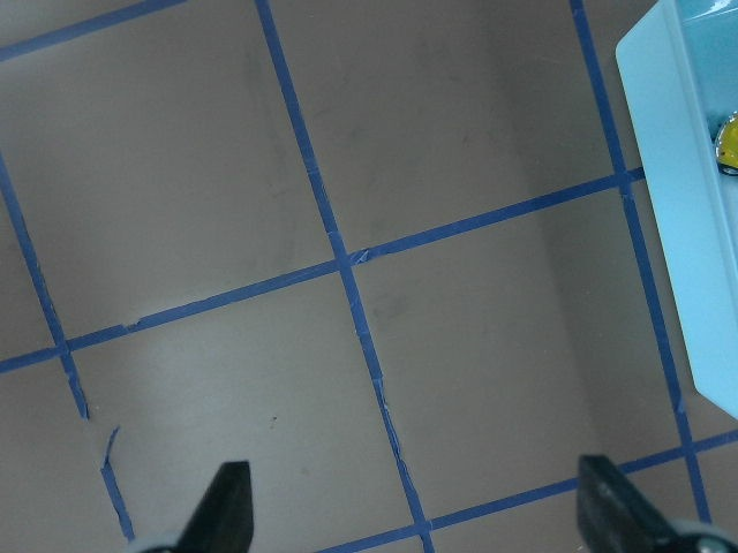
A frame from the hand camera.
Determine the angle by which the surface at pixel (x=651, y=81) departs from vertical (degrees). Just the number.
4

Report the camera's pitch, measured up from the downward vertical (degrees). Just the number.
6

